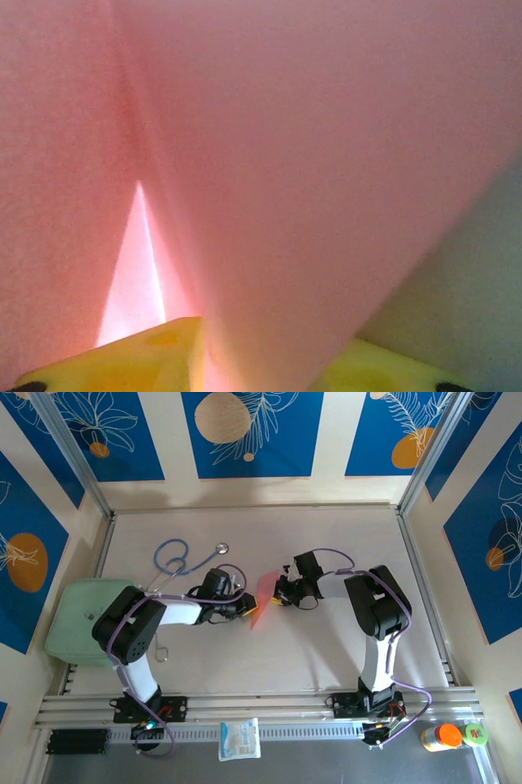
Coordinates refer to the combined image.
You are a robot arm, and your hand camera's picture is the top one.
Work out whether the spot at <109, 109> or the spot at <277, 59> is the more distant one. The spot at <109, 109>.
Camera-to-spot at <23, 60> range? About 0.074 m.
Report the depth value at the paper at <272, 119>. About 0.077 m.
For this image, determine the depth of the spot at <67, 304>. About 0.084 m.
camera to the spot at <370, 334> distance pls About 0.077 m.
